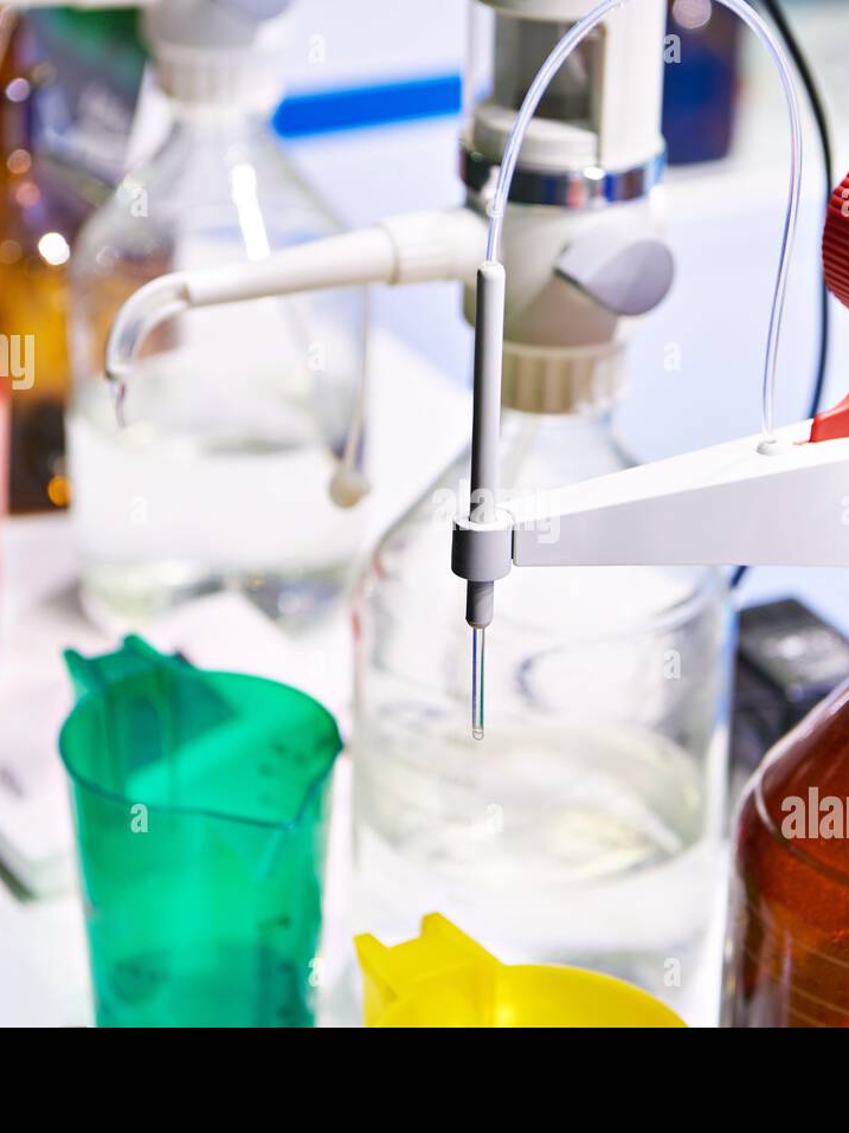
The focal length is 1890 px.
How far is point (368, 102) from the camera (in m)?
1.293
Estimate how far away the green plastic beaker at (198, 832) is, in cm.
55.9
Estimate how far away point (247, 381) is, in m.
0.838
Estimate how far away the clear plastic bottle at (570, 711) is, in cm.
63.8
